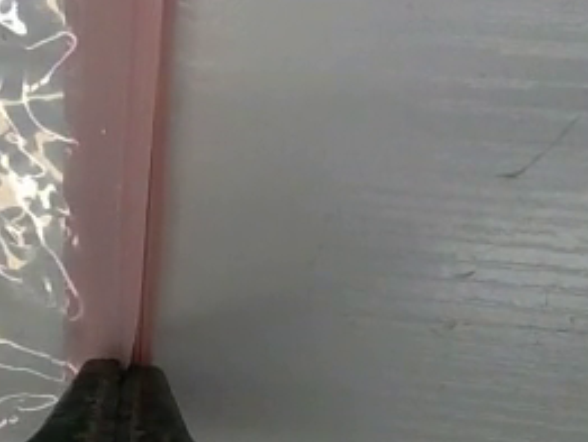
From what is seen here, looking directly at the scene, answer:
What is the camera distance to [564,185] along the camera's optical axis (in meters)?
0.136

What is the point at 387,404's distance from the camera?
14.9 cm

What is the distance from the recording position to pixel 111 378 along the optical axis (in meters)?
0.131

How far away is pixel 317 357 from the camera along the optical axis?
146mm

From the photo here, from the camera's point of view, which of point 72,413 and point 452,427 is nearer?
point 72,413

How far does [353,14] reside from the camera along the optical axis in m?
0.128

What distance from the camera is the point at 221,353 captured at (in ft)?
0.479

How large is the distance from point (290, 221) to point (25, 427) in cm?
6.2

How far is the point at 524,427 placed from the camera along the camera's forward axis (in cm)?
15.0

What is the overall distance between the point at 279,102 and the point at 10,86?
1.61 inches

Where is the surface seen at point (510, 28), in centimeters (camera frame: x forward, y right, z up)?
(12.8, 2.9, 2.6)

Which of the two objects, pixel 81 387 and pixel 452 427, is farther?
pixel 452 427

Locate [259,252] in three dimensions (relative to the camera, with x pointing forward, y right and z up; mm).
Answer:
(140, -6, -5)

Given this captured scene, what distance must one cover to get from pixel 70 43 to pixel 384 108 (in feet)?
0.154

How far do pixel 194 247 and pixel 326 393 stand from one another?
0.110 ft

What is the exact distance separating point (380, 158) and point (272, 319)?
3.1cm

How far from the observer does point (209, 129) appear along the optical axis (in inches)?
5.24

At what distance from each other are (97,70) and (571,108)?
0.068 m

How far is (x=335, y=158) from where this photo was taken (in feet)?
0.441

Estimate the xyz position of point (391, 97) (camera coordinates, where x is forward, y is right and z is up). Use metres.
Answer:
(0.132, 0.013, 0.018)
